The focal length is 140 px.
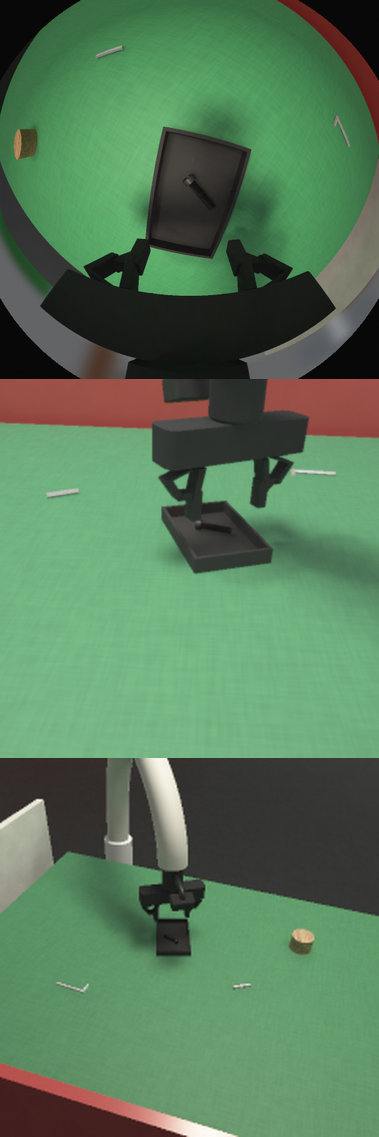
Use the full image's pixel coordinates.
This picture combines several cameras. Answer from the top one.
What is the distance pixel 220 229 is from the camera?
13.8 centimetres

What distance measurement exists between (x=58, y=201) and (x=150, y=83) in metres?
0.22

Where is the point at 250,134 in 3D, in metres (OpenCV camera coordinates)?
(0.063, -0.057, 0.123)

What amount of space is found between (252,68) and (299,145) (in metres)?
0.11

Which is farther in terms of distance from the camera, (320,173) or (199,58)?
(320,173)

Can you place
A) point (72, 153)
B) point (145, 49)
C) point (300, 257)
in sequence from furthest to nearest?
point (300, 257) → point (72, 153) → point (145, 49)

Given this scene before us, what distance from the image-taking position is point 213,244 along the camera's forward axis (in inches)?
5.86

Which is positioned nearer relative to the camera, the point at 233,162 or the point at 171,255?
the point at 233,162

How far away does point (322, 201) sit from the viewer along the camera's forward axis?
0.14 m

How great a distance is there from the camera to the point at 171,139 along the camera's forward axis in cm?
12.3

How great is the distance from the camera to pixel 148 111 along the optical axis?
118 millimetres

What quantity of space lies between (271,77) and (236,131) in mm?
92

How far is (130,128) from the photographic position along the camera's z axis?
12.2 centimetres

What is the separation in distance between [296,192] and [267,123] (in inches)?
3.80

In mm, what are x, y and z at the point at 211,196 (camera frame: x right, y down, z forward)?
(23, 7, 139)

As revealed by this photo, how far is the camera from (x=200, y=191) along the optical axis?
0.13 metres

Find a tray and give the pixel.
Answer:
(179, 202)

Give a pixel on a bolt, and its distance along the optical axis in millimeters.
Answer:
(198, 192), 127 millimeters

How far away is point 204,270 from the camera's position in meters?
0.17
